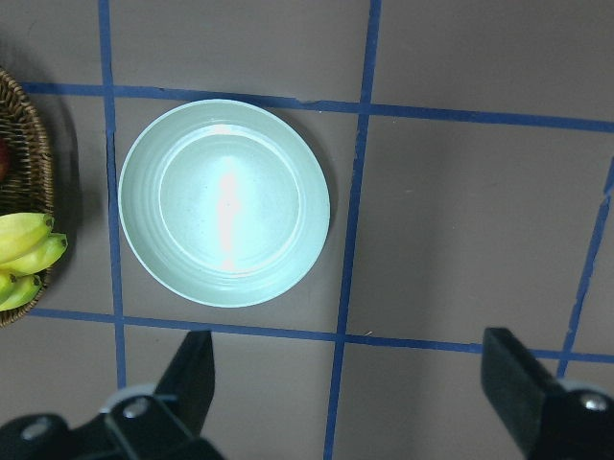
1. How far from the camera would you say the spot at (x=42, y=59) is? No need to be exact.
Approximately 40 cm.
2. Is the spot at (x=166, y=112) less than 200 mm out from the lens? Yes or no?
no
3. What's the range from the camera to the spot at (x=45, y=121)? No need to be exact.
It's roughly 42 cm from the lens.
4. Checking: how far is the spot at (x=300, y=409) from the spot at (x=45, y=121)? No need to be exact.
About 39 cm.
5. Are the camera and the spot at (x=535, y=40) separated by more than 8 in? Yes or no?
yes
